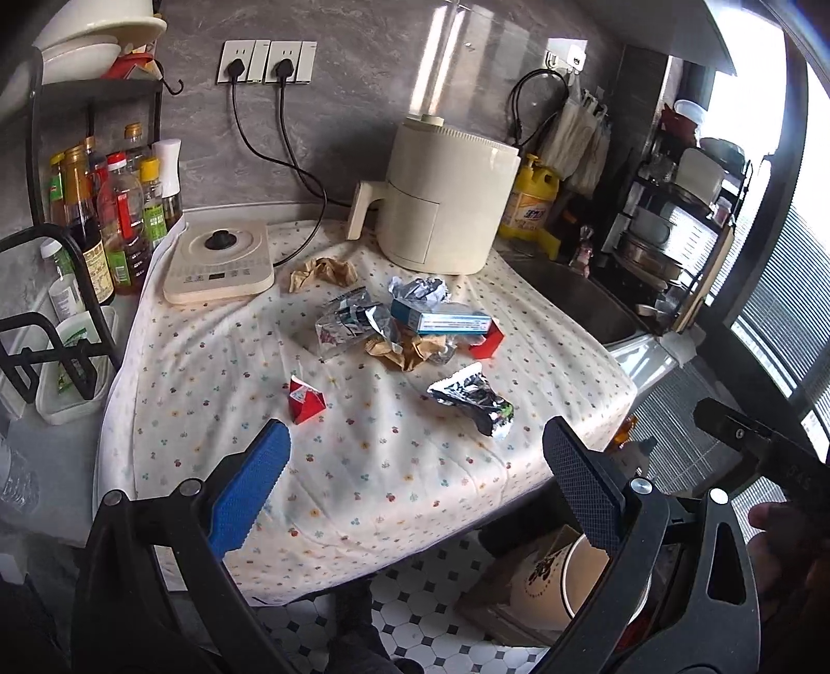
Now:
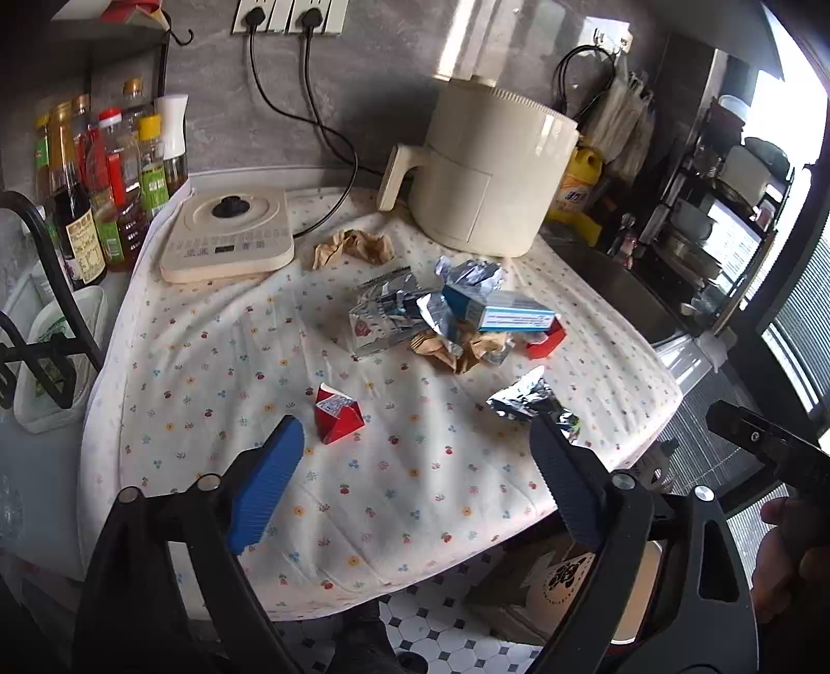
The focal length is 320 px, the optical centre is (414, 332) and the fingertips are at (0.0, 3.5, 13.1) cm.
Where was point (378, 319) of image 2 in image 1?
[337, 328]
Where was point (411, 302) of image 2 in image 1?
[362, 313]
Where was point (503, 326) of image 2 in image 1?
[440, 329]
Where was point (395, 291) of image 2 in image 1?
[350, 305]
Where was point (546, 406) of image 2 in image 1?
[482, 395]
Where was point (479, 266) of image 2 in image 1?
[426, 282]
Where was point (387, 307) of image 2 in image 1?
[343, 317]
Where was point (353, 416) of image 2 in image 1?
[316, 400]
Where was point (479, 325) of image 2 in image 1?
[418, 329]
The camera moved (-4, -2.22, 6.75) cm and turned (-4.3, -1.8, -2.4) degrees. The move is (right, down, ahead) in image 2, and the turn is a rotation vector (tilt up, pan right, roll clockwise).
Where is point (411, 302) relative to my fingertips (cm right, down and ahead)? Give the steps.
In image 1: (362, 313)
Lens distortion: small
Without the rotation = (362, 313) rotated by (4.3, 1.8, 2.4) degrees = (373, 287)
Disparity in x = 373 - 411 = -38 px
Pixels from centre = 373 - 414 = -41 px
Depth = (focal length * move right - pixels from centre * move ahead) / disparity = (320 * (-4) - (-41) * 6.75) / (-38) = (-1280 - (-276.75)) / (-38) = -1003.25 / (-38) = 26.4 cm
Right of the camera = (x - centre x) * depth / focal length = (411 - 414) * 26.4 / 320 = -0.2 cm
Down from the camera = (y - centre y) * depth / focal length = (302 - 332) * 26.4 / 320 = -2.5 cm
Offset = (right, down, depth) - fingertips = (-0.2, -2.5, 26.4) - (0.0, 3.5, 13.1) = (-0.2, -6.0, 13.3) cm
Between the fingers? no
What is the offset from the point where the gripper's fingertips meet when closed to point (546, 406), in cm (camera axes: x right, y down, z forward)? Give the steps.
In image 1: (482, 395)
Lens distortion: too large to triangulate
Estimated depth ≈ 26.1 cm
Right of the camera ≈ 11.7 cm
Down from the camera ≈ 6.6 cm
Offset = (right, down, depth) - fingertips = (11.7, 6.6, 26.1) - (0.0, 3.5, 13.1) = (11.7, 3.1, 13.0) cm
Between the fingers? no
